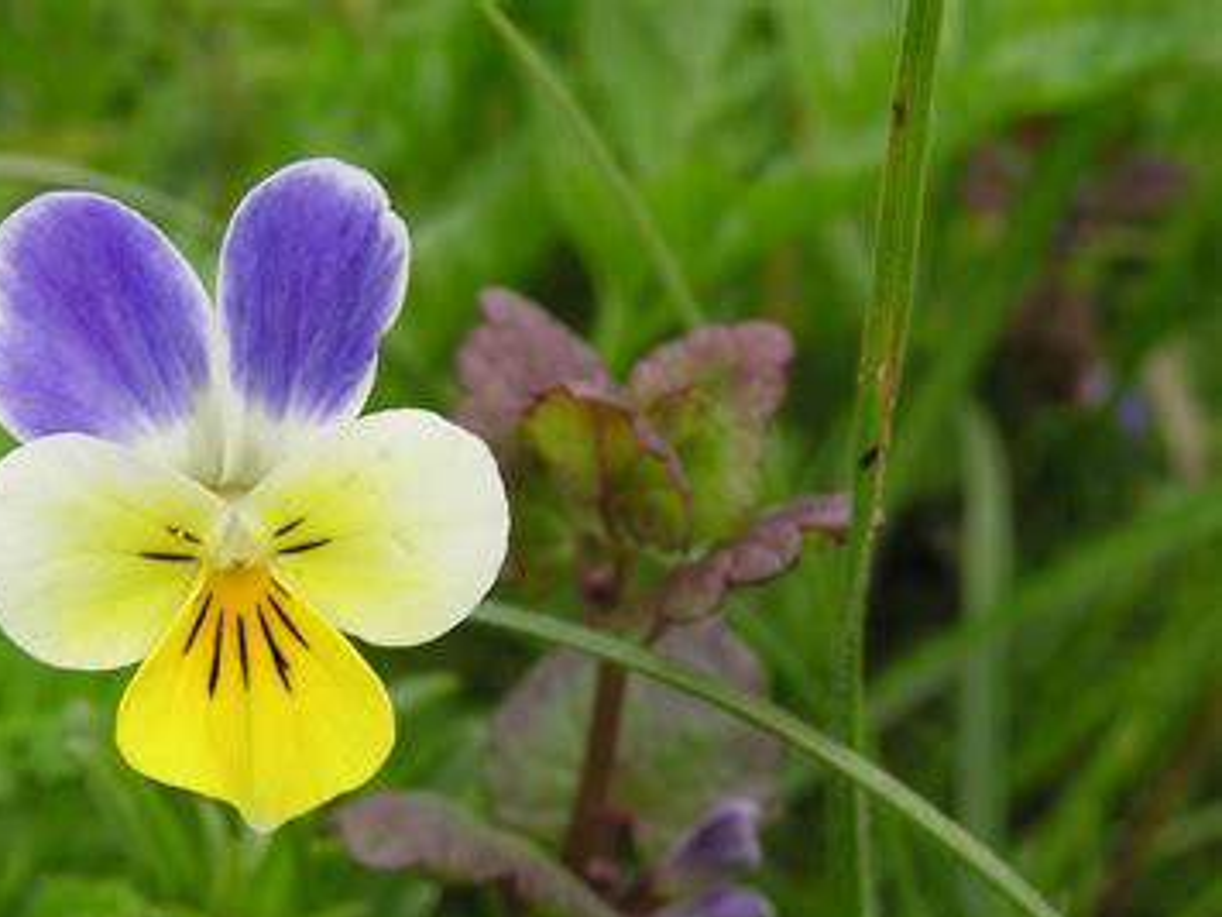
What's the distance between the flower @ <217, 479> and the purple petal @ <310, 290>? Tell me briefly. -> Approximately 1.0 centimeters.
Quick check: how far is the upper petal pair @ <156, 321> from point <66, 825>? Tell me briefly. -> They're about 5.3 centimeters apart.
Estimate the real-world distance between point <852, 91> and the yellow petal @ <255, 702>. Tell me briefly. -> roughly 10.0 centimeters
